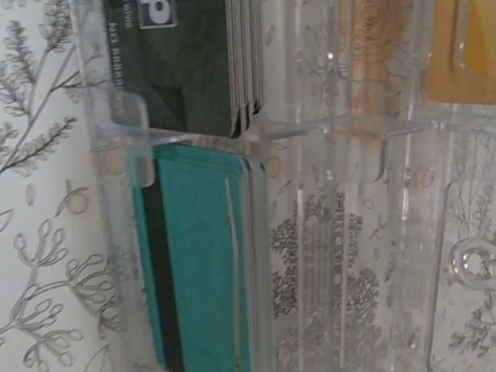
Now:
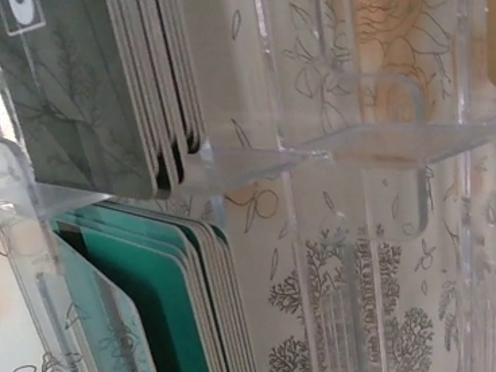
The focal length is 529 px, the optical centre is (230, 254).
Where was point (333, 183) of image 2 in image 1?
[320, 160]
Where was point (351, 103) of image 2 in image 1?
[339, 103]
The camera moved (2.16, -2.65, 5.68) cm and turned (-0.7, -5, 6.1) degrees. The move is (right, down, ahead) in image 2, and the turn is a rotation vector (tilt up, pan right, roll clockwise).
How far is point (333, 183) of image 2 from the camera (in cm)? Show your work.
Same point in image 1: (320, 160)
Lens distortion: small
With the camera's turn undone = (320, 160) rotated by (0.7, 5, -6.1) degrees = (357, 140)
Disparity in y = 140 − 183 = -43 px
Pixels from centre = 140 − 254 = -114 px
Depth = (focal length × move down − pixels from centre × move ahead) ÷ disparity = (529 × (-2.65) − (-114) × 5.68) ÷ (-43) = (-1401.85 − (-647.52)) ÷ (-43) = -754.33 ÷ (-43) = 17.5 cm
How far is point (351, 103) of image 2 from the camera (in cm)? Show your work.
Same point in image 1: (339, 103)
Lens distortion: small
With the camera's turn undone = (339, 103) rotated by (0.7, 5, -6.1) degrees = (371, 79)
Disparity in y = 79 − 103 = -24 px
Pixels from centre = 79 − 254 = -175 px
Depth = (focal length × move down − pixels from centre × move ahead) ÷ disparity = (529 × (-2.65) − (-175) × 5.68) ÷ (-24) = (-1401.85 − (-994)) ÷ (-24) = -407.85 ÷ (-24) = 17.0 cm
